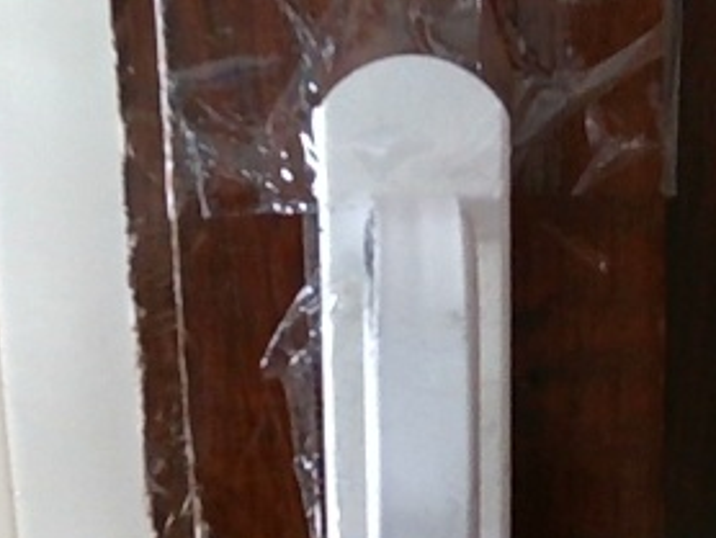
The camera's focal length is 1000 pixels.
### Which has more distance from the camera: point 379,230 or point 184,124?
point 184,124

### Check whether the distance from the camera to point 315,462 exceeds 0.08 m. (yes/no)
Yes.

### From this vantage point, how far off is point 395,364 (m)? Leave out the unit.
0.142

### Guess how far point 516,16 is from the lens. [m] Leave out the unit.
0.176

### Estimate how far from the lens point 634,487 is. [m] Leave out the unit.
0.180

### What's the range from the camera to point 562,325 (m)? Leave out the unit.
0.179

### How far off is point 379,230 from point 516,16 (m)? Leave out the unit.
0.055

